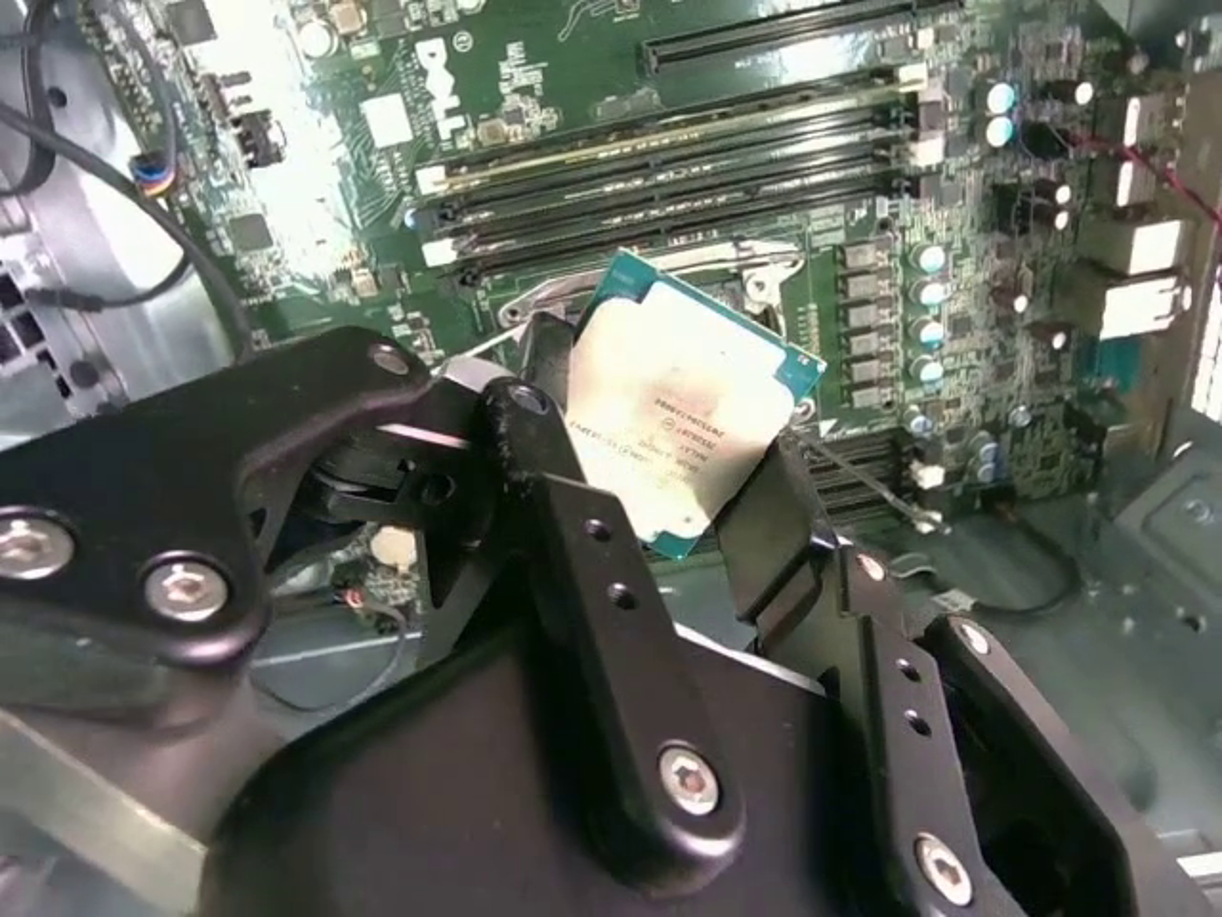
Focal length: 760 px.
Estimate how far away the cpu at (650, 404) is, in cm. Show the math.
Real size ≈ 4.1 cm
Edges: (572, 360), (756, 465)
Size in the image = √((756 - 572)² + (465 - 360)²) = 212 px
Depth = focal length · real size / size in the image = 760 · 4.1 / 212 = 14.7 cm
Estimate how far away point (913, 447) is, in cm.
27.5
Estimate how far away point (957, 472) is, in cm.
29.7
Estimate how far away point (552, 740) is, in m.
0.07
